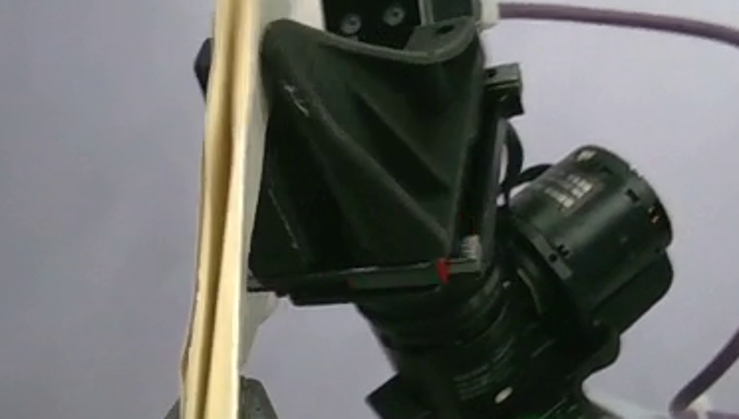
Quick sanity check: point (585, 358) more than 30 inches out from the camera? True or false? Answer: False
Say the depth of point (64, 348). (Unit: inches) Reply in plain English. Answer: It's about 31.9 inches away.
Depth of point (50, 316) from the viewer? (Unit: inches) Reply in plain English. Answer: I'd estimate 31.8 inches.
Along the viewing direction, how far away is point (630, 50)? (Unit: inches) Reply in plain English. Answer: 31.6 inches from the camera.
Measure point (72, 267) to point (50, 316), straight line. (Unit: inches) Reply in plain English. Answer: Approximately 2.2 inches.
